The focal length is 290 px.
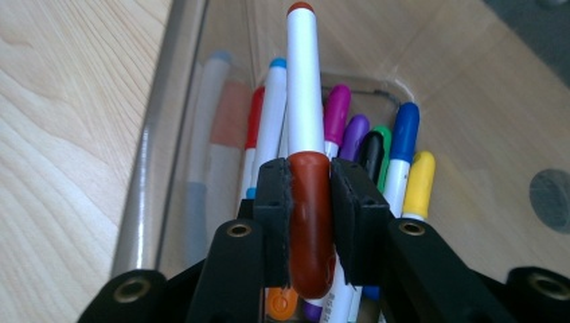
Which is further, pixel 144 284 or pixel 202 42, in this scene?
pixel 202 42

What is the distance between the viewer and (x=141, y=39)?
0.728 feet

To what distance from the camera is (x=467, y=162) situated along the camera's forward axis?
0.727 ft

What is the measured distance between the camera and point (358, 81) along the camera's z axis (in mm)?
228

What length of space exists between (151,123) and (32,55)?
212 mm

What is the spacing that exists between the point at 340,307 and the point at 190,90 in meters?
0.143

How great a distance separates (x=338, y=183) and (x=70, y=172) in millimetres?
189

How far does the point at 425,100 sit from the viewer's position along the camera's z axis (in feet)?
0.737

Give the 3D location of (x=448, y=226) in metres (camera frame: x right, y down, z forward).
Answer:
(0.117, 0.047, 0.207)

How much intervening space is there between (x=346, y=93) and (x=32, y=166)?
215mm

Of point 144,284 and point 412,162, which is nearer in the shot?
point 144,284

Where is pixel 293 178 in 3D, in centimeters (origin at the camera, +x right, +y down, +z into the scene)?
(0.3, 0.6, 9.7)

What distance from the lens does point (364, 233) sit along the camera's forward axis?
0.073 metres

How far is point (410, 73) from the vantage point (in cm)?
22.0

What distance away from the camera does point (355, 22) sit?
0.216 metres

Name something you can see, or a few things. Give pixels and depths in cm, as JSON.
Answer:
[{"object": "red-capped marker", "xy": [305, 135], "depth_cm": 10.1}]

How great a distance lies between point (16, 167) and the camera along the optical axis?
189 millimetres

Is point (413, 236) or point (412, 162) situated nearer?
point (413, 236)
